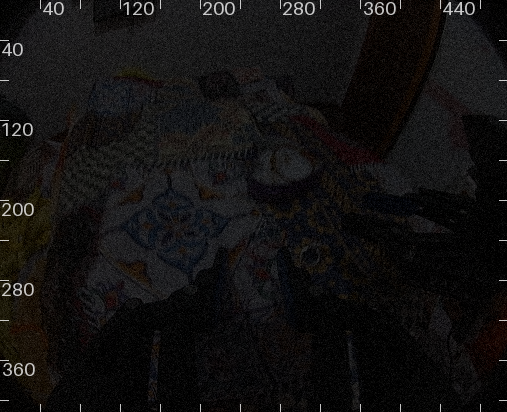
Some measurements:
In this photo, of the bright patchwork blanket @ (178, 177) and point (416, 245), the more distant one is the bright patchwork blanket @ (178, 177).
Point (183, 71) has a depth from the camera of 1081mm.
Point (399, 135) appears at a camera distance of 920mm.
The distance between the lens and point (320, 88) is 1713mm.
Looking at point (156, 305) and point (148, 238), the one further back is point (148, 238).
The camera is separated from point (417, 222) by 223mm.
